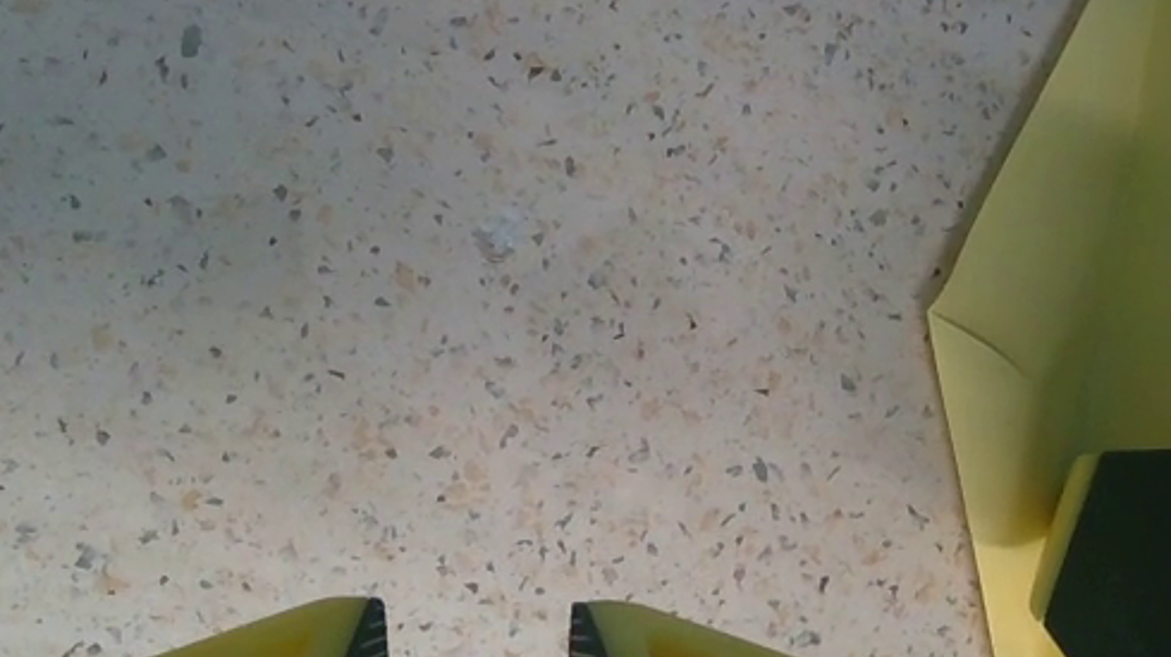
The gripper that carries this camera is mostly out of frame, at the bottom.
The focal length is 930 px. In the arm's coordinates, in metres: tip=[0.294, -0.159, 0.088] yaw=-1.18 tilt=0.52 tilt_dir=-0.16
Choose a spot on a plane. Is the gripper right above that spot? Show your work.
Plane: pixel (1112, 256)
Where the gripper would land: (354, 477)
Gap right in the image ≈ 0.171 m
Gap up in the image ≈ 0.041 m
Image right, in the arm's axes = (cos(yaw), sin(yaw)) = (cos(-1.18), sin(-1.18)) = (0.381, -0.925)
Image up, in the arm's axes = (-sin(yaw), cos(yaw)) = (0.925, 0.381)
Move = gap right × image right + gap up × image up = 0.171 × (0.381, -0.925) + 0.041 × (0.925, 0.381) = (0.103, -0.143) m
New position = tip + move = (0.294, -0.159) + (0.103, -0.143) = (0.397, -0.302) m
Distance to move = √(0.103² + (-0.143)²) = 0.176 m
Lined up (within 0.02 m)? 0.176 ≥ 0.02, so no
